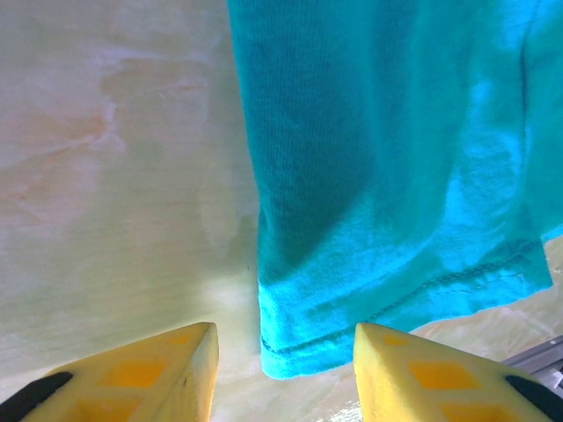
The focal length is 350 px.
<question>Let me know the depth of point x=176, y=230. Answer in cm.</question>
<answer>8.4 centimetres.</answer>
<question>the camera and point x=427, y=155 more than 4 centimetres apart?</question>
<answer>Yes.</answer>
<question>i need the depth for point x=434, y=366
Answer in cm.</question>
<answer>7.0 centimetres.</answer>
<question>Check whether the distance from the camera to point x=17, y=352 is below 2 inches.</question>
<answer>No.</answer>
